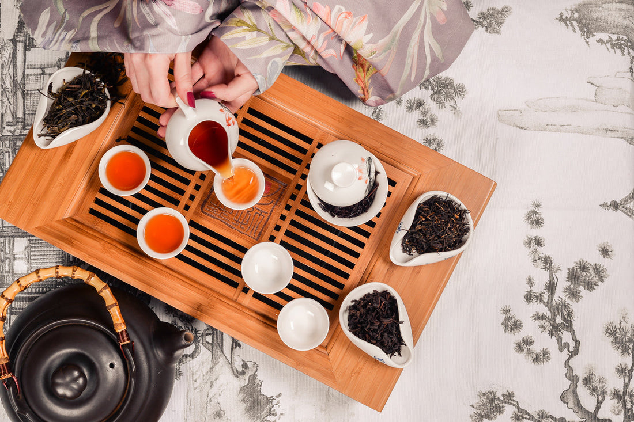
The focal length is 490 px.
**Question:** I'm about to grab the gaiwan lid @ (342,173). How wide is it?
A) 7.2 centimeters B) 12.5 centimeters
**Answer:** A)

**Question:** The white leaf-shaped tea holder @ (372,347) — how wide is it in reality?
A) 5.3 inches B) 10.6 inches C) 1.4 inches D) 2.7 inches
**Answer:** D)

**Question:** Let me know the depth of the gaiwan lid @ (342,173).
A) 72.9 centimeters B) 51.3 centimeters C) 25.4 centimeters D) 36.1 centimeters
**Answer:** B)

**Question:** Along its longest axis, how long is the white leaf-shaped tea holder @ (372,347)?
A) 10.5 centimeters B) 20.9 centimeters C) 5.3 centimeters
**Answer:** A)

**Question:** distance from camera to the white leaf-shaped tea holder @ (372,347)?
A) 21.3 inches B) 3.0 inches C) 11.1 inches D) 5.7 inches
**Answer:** A)

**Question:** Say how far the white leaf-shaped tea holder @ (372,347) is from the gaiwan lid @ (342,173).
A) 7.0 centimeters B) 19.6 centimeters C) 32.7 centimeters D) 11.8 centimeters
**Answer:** B)

